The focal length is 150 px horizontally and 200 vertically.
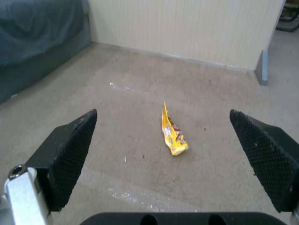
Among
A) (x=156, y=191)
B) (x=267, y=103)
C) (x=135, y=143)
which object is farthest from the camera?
(x=267, y=103)

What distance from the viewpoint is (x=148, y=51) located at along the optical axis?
3.924ft

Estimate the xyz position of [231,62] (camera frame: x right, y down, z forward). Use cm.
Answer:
(56.2, -25.8, 104.3)

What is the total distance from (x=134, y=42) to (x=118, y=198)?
3.119 ft

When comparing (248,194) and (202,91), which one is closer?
(248,194)

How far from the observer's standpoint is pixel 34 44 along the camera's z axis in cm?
78.3

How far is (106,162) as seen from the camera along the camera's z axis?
546 millimetres

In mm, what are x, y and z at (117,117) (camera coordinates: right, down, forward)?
(-151, 15, 703)

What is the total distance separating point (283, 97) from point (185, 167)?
71.8 centimetres

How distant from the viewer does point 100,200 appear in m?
0.460

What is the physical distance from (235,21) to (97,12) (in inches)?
38.44

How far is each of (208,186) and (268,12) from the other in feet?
2.788

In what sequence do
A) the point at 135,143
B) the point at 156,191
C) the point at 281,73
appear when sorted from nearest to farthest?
the point at 156,191 < the point at 135,143 < the point at 281,73

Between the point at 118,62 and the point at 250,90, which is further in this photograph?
the point at 118,62

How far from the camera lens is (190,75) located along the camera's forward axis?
38.49 inches

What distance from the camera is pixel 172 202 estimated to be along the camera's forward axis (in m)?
0.462

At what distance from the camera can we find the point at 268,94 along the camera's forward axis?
861mm

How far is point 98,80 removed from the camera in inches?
35.60

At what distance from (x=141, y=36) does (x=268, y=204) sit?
1.039 meters

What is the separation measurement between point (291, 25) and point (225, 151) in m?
2.084

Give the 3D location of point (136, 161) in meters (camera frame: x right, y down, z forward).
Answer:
(-0.049, 0.133, 0.551)

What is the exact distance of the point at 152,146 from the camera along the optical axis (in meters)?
0.600

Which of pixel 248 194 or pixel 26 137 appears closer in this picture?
pixel 248 194
